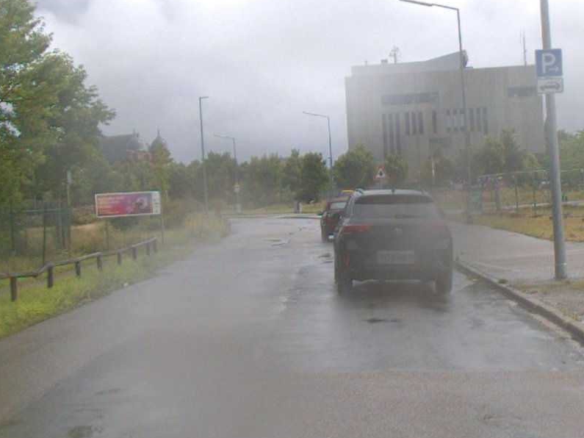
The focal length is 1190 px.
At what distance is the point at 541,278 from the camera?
681 inches

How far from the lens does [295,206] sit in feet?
56.2

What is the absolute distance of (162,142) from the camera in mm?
78194

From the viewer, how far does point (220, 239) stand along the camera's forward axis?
5187 centimetres

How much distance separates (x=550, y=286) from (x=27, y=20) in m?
23.7

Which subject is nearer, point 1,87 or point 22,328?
point 22,328

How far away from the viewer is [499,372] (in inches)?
376

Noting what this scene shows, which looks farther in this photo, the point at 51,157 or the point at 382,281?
the point at 51,157

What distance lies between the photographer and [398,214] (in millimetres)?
17155

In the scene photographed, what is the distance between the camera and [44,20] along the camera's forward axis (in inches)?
1331

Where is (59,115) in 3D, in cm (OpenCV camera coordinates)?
(-828, -355, 4401)

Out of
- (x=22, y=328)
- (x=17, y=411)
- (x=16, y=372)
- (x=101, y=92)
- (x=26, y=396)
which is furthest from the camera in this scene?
(x=101, y=92)

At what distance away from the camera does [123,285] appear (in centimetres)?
2406

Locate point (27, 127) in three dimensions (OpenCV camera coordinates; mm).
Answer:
(-9199, -3061, 42967)

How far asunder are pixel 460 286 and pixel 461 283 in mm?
73

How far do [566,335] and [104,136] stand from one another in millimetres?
34856

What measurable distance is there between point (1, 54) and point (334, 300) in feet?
61.7

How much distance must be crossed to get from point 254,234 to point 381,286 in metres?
1.96

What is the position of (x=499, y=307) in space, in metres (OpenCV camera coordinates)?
(2.63, 1.07, 14.86)

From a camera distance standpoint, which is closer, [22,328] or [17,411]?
[17,411]

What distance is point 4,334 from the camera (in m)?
15.0

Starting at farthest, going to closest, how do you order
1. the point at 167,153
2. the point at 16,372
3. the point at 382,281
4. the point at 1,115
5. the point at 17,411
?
the point at 167,153 → the point at 1,115 → the point at 382,281 → the point at 16,372 → the point at 17,411

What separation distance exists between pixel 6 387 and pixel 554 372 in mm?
4410
